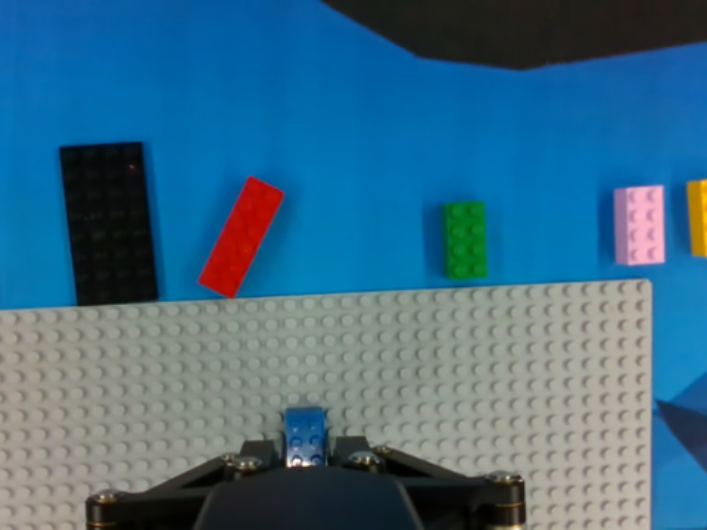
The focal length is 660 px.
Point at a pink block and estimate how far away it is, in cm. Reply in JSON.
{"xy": [638, 200], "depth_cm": 27.6}
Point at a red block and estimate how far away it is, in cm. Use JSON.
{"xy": [258, 199], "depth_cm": 26.5}
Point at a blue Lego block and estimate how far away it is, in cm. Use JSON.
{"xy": [304, 418], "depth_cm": 27.2}
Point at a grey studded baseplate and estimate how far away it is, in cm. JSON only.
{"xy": [13, 410], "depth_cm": 27.4}
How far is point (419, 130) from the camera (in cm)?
27.6
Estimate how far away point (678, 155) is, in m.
0.285
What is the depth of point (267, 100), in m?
0.271
